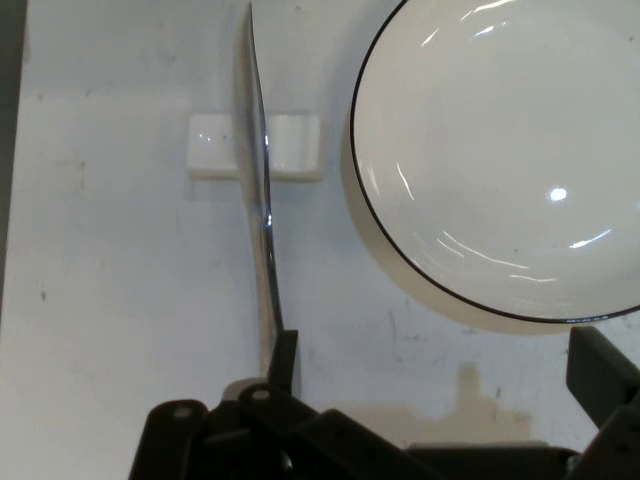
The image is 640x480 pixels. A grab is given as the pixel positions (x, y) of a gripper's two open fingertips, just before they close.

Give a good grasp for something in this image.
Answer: [[183, 159], [337, 159]]

